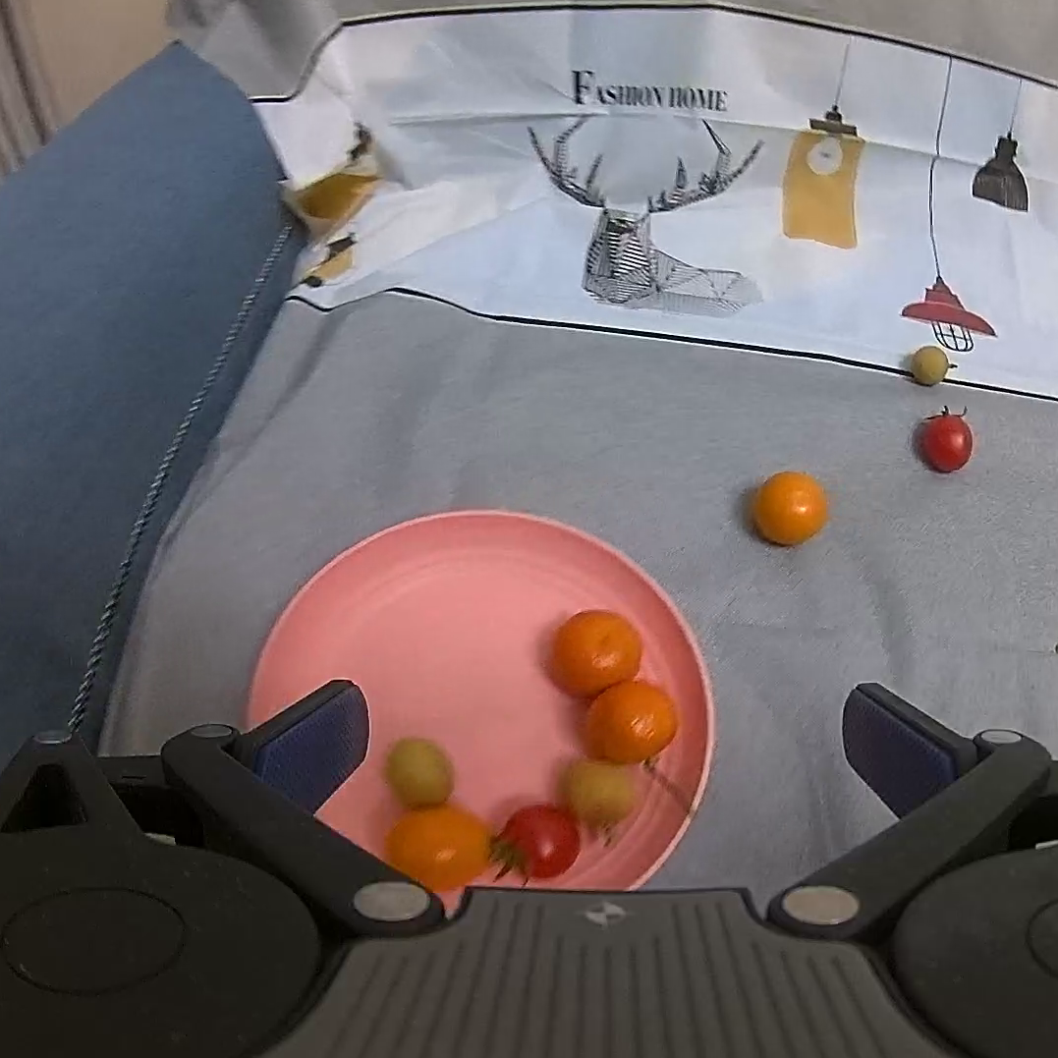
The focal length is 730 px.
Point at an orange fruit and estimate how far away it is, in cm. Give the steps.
Pixel: (593, 646)
Opposite edges: (550, 670), (636, 632)
Apparent size = √((636 - 550)² + (670 - 632)²) = 94 px
True size ≈ 4.1 cm
Distance = focal length · true size / apparent size = 730 · 4.1 / 94 = 31.8 cm
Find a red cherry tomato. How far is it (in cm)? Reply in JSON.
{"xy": [943, 434], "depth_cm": 41.3}
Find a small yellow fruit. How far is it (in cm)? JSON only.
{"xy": [926, 362], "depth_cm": 45.2}
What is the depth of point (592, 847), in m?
0.277
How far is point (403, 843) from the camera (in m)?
0.254
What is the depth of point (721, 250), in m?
0.523
